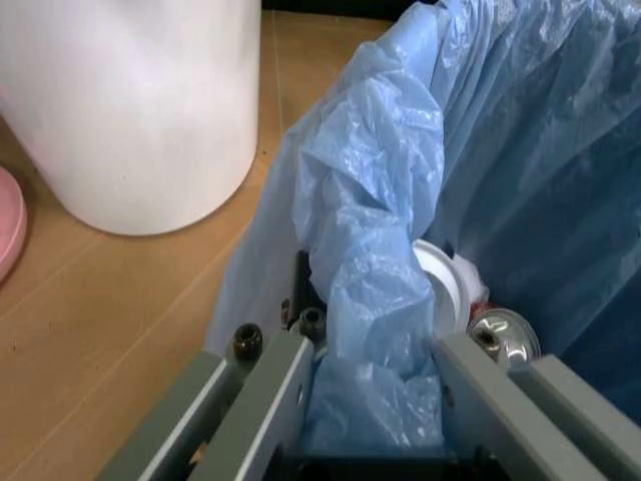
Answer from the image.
pixel <74, 90> depth from viewpoint = 12.8 inches
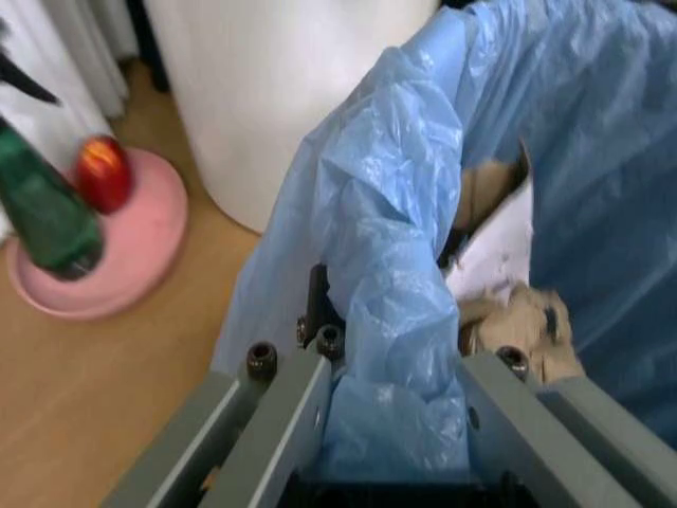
pixel <103, 142> depth from viewpoint = 17.6 inches
